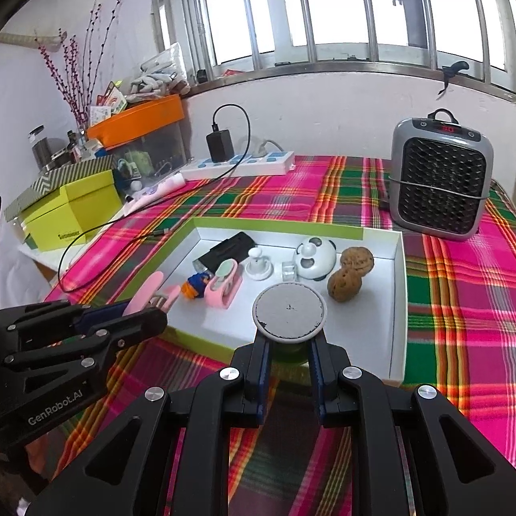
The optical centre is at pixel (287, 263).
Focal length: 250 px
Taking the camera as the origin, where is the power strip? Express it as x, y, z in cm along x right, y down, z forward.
(-2.0, -18.2, 42.7)
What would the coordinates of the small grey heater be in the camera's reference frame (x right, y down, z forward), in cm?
(15.7, -10.2, 19.6)
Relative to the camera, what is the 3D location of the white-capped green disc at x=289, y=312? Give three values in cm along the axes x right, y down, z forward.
(0.1, 2.2, 10.8)
